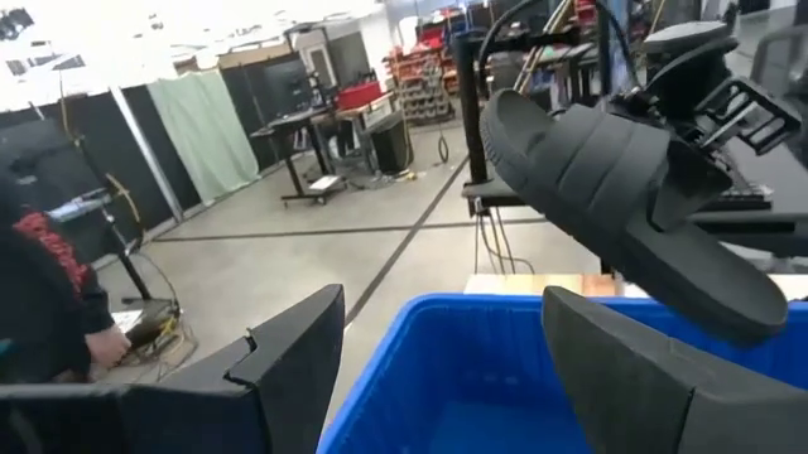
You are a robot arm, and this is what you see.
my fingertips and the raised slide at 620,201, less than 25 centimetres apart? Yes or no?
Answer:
Yes.
